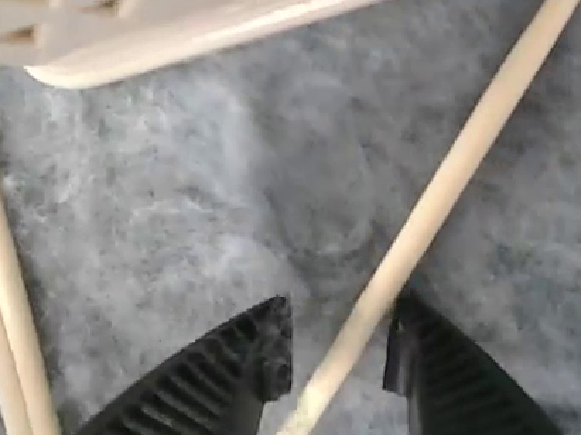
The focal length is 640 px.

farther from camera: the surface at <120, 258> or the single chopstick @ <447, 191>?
The surface at <120, 258>
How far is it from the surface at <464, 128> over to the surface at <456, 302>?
Around 3.6 cm
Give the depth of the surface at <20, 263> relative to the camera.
Around 16.4 cm
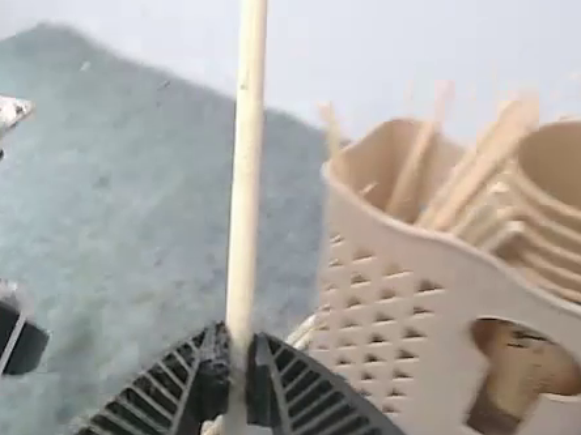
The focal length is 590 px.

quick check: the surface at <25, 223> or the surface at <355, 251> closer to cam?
The surface at <355, 251>
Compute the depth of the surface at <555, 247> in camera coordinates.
Around 21.1 cm
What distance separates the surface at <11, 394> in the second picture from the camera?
Around 33.7 cm
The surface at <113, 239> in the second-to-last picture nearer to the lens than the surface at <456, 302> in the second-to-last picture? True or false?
False
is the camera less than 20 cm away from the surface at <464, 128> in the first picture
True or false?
True
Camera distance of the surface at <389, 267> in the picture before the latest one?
Around 12.7 cm
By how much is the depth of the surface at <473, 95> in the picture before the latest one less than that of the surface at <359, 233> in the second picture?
14.2 cm
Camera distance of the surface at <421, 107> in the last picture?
Around 52.8 cm
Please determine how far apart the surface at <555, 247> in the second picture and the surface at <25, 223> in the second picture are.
Around 37.5 cm
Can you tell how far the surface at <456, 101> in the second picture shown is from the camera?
Around 50.8 cm
